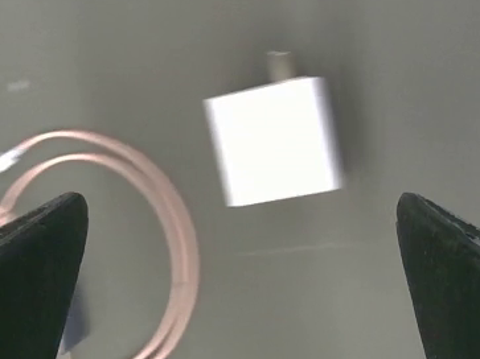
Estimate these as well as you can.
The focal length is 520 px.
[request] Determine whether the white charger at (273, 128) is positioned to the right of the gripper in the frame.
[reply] yes
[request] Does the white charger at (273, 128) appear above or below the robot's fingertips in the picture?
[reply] above
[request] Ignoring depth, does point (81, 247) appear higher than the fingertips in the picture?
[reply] no
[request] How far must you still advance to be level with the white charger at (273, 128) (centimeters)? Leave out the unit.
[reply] 8.4
